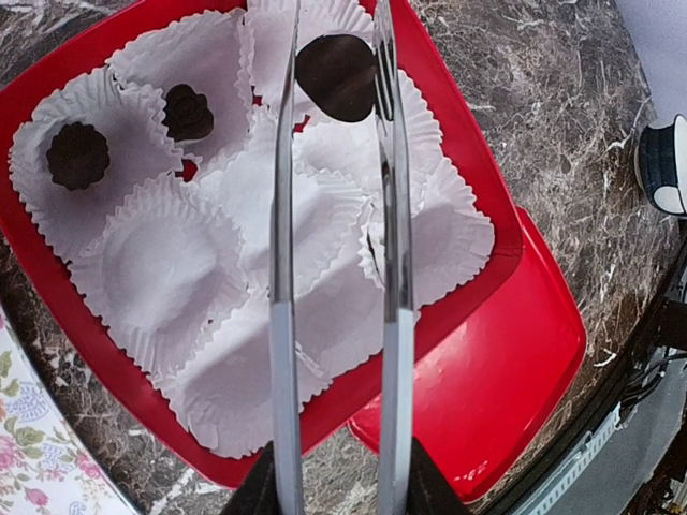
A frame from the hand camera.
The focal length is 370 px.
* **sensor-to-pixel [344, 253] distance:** 17.5 cm.
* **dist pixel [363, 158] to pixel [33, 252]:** 15.3 cm.
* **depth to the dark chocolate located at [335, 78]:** 11.6 cm.
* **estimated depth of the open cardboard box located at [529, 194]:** Open cardboard box not found.
